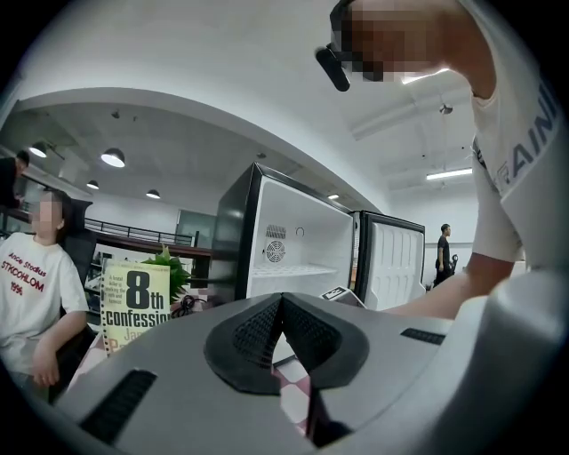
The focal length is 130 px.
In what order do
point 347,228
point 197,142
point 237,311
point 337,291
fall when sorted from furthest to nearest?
point 197,142 > point 347,228 > point 337,291 > point 237,311

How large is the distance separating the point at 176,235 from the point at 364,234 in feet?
18.550

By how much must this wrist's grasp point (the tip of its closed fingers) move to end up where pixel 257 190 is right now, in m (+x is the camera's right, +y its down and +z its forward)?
(-0.052, -0.122, 0.125)

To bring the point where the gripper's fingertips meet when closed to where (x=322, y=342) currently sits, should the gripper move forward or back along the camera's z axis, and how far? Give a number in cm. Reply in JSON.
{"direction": "back", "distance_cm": 4.8}

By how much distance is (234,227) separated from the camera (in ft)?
0.829

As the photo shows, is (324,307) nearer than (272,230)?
Yes

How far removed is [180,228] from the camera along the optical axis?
4.295 meters

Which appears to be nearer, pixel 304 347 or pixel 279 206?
pixel 304 347

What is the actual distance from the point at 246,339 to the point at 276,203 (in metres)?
0.334

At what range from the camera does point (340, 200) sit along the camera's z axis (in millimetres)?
4410

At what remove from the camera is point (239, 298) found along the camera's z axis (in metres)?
0.207

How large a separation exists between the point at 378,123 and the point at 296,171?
2.148 metres

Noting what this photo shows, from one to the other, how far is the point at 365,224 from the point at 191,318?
19.62 inches

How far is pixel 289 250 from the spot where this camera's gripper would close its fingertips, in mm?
429

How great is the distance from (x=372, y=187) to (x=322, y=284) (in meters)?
3.158

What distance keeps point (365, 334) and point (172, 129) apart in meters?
3.251

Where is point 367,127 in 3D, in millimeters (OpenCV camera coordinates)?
(1656, -1954, 1961)

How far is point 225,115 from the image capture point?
3.116 ft

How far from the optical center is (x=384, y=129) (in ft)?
5.815

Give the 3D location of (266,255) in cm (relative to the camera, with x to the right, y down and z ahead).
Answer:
(-5.4, 9.5, 46.9)

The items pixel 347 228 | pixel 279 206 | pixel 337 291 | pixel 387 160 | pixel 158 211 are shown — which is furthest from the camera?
pixel 158 211

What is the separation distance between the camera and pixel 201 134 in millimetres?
1978

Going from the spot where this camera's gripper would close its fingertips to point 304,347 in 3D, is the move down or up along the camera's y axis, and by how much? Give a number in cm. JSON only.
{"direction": "down", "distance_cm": 2.9}

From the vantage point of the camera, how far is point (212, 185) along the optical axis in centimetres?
386.0

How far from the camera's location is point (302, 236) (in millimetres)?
586

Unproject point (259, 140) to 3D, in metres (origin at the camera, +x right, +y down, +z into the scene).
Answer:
(-0.239, -0.936, 1.270)
